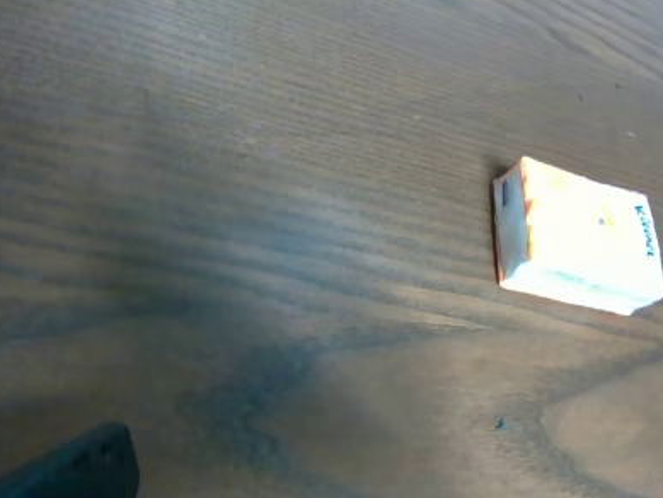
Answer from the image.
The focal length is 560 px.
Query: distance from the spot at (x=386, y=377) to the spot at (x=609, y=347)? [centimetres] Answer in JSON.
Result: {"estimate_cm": 11}
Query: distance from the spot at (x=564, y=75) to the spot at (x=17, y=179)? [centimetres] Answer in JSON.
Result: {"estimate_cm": 27}
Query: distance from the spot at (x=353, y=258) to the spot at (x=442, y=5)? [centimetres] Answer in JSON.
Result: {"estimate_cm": 16}
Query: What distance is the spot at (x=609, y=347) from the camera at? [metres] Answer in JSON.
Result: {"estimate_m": 0.23}
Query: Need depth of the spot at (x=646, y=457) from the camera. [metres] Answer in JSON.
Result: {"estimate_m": 0.22}
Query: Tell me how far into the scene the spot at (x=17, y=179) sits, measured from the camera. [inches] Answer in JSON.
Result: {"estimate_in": 7}
